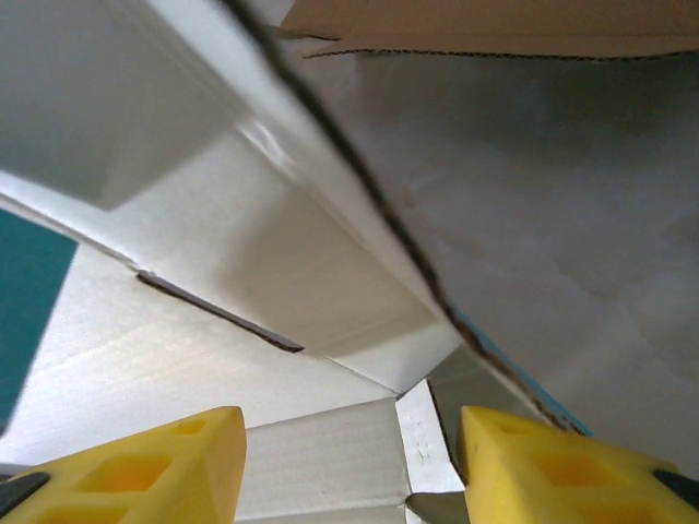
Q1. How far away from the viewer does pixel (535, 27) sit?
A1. 14.5 cm

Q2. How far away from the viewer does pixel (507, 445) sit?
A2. 7.1 cm

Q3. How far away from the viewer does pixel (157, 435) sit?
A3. 7.6 cm

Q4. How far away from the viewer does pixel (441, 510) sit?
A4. 11.0 cm

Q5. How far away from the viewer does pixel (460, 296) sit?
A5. 12.9 cm

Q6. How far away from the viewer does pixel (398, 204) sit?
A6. 15.3 cm

